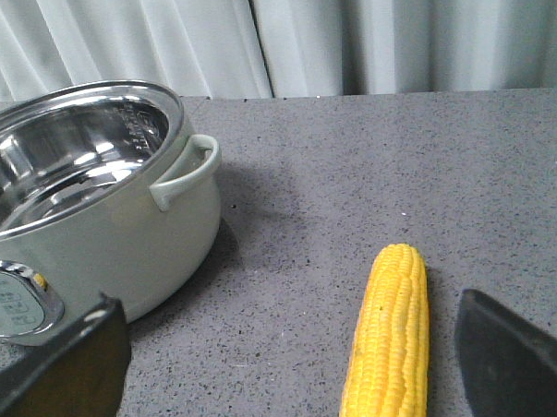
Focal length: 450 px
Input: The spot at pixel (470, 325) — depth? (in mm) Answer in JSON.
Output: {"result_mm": 94}
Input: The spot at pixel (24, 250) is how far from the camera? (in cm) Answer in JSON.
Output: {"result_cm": 30.5}
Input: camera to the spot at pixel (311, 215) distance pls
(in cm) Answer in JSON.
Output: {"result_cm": 46.0}
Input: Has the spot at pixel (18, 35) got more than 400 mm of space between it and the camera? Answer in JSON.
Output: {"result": true}
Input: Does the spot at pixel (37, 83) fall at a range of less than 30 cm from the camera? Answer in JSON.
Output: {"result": false}
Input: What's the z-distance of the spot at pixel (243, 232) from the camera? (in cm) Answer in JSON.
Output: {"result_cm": 46.0}
